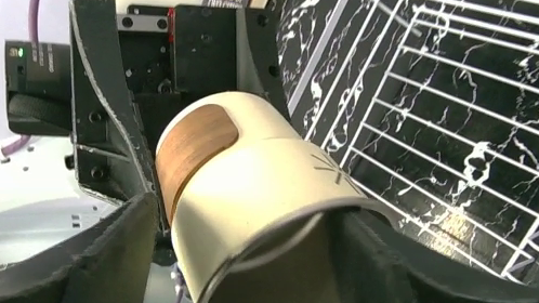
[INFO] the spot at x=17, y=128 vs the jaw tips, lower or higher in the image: higher
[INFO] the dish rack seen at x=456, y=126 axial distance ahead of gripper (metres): 0.199
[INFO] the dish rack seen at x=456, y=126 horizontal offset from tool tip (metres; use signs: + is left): -0.211
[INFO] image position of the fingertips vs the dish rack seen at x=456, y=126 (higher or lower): lower
